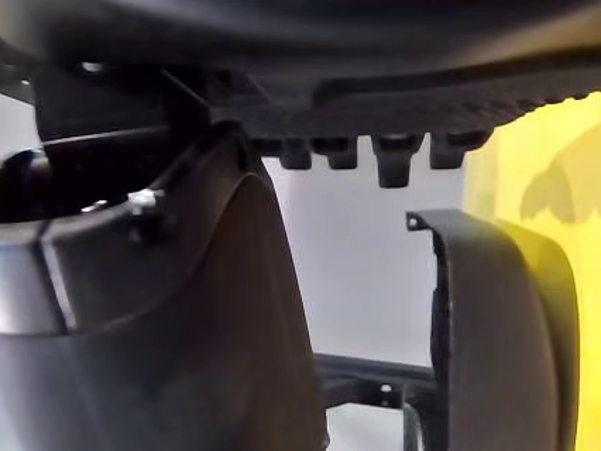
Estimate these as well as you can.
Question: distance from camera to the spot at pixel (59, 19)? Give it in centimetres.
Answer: 5.5

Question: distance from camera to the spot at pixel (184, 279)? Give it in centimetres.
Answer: 5.6

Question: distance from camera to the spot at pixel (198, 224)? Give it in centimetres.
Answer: 5.7

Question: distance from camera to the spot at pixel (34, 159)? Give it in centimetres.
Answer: 6.4

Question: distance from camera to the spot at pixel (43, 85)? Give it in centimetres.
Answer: 6.4

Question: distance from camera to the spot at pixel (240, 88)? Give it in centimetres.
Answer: 6.9

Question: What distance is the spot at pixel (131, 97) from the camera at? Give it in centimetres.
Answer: 6.2

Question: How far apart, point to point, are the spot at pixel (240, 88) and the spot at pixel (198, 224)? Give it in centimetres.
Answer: 2.6

